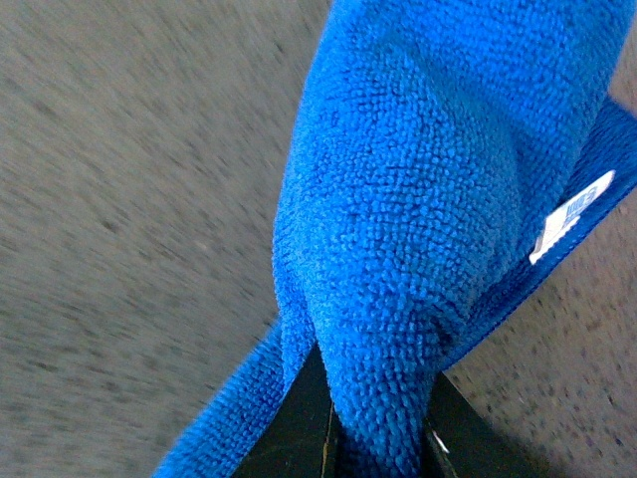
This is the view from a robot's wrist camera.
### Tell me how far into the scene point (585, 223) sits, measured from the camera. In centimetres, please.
around 12.0 cm

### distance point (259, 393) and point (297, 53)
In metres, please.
around 0.123 m

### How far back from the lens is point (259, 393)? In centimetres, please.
around 10.5 cm

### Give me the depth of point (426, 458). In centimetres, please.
around 6.6 cm

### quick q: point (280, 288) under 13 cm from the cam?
yep

